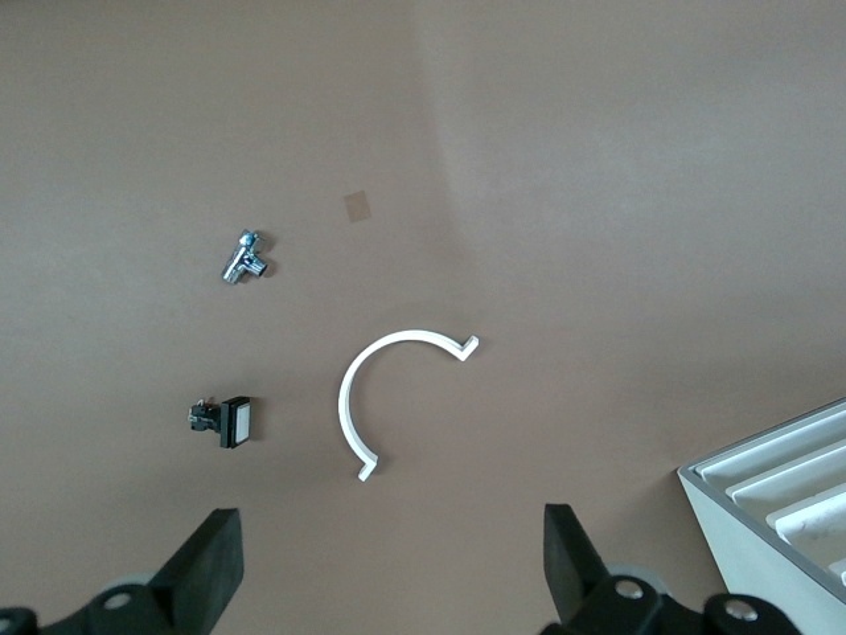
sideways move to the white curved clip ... Right by 0.04 m.
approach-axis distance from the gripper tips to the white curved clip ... 0.38 m.
